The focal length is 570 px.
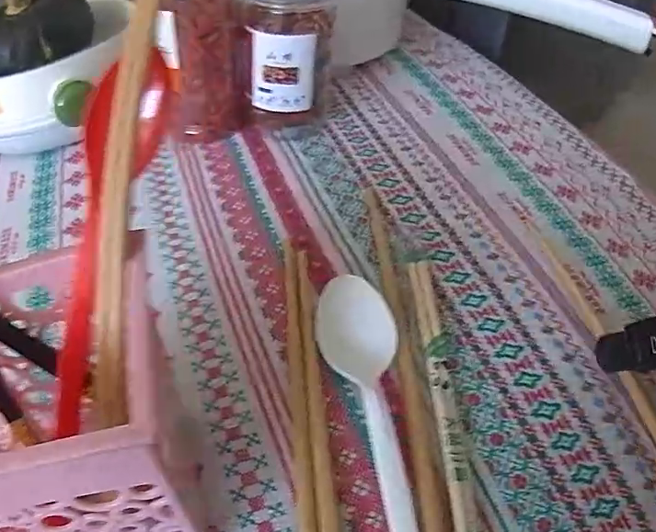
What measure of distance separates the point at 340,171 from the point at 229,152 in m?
0.08

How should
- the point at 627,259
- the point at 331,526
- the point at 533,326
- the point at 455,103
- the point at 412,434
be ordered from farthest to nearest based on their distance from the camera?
the point at 455,103 > the point at 627,259 > the point at 533,326 > the point at 412,434 > the point at 331,526

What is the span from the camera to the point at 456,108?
0.44 metres

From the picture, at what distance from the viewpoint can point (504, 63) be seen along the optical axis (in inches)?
25.01

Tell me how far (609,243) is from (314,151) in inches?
8.04

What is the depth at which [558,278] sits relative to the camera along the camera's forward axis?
11.99 inches

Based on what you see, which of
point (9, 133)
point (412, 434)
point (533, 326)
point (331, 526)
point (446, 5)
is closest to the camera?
point (331, 526)

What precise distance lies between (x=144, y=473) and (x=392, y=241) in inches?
8.47

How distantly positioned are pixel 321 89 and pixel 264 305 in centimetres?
17.5

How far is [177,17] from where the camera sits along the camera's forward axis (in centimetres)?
32.7

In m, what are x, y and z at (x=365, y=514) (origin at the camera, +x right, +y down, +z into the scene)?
(0.014, 0.096, 0.204)

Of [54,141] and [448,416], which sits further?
[54,141]

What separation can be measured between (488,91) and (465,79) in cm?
2.5

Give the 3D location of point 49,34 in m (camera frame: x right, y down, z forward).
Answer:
(-0.198, -0.179, 0.350)

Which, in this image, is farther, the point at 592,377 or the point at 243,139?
the point at 243,139

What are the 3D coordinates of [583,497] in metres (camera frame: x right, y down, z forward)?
(0.110, 0.095, 0.208)

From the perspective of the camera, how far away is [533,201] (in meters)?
0.36

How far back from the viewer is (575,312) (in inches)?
11.28

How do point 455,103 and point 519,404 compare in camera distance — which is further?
point 455,103

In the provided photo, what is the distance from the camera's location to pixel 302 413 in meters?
0.23

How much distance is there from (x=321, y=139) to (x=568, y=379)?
0.780 feet

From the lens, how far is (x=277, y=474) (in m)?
0.22

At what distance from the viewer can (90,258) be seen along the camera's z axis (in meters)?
0.16
